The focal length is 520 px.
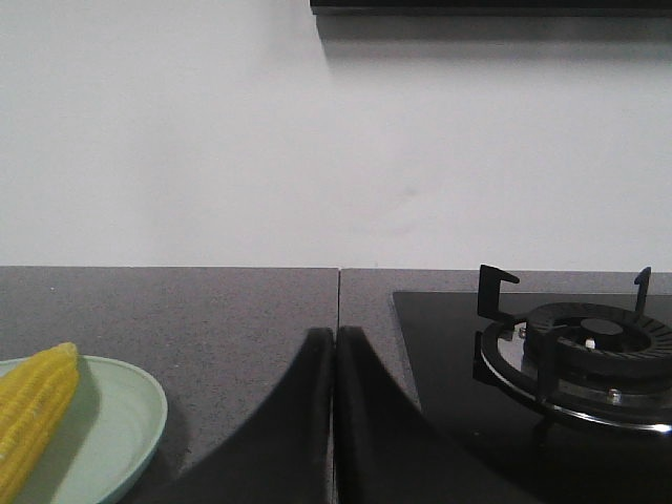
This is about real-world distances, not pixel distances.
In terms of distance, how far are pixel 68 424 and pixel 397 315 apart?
309mm

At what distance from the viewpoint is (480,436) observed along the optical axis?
12.90 inches

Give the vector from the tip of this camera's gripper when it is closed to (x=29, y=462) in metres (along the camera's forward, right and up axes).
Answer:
(0.144, -0.157, -0.086)

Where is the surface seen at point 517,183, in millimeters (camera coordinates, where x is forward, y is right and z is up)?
(654, 227, 67)

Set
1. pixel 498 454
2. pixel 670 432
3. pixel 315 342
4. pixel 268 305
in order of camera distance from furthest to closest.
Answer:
pixel 268 305, pixel 670 432, pixel 498 454, pixel 315 342

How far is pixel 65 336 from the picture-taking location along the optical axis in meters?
0.48

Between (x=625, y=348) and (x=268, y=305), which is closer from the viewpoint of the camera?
(x=625, y=348)

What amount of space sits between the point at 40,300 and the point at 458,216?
0.50 m

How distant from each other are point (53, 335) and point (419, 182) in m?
0.44

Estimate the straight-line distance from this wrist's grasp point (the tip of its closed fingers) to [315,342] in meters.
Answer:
0.02

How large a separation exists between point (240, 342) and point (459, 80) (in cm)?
40.0

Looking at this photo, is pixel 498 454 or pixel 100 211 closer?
pixel 498 454

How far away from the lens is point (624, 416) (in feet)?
1.11

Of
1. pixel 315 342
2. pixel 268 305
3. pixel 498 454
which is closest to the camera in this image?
pixel 315 342

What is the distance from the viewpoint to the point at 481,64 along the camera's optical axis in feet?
2.03

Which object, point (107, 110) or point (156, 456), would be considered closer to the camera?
point (156, 456)

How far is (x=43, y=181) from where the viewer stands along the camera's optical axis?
0.66 m

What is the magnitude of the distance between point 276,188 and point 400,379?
33.3cm

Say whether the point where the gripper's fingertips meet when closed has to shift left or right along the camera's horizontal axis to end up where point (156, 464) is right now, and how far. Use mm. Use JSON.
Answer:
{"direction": "left", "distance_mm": 106}

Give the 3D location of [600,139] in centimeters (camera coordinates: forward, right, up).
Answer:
(63.9, 32.2, 12.0)

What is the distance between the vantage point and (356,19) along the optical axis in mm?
609

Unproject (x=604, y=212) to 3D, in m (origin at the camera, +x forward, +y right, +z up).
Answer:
(0.663, 0.340, 0.031)

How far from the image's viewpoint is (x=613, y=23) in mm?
606

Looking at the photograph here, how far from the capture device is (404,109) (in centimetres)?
63.2

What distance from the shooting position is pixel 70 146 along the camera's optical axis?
0.65m

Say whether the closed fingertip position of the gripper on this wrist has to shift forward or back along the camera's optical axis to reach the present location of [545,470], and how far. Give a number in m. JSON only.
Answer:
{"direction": "forward", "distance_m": 0.179}

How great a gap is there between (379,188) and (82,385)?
0.41m
